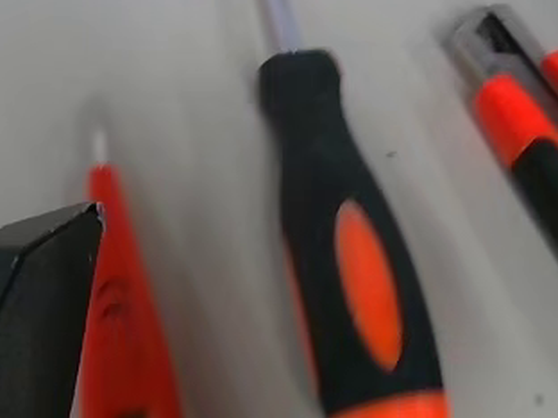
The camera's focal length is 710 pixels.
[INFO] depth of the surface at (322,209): 133 millimeters.
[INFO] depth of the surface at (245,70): 155 millimeters.
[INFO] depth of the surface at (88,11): 157 millimeters.
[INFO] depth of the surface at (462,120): 156 millimeters.
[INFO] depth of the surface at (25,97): 147 millimeters.
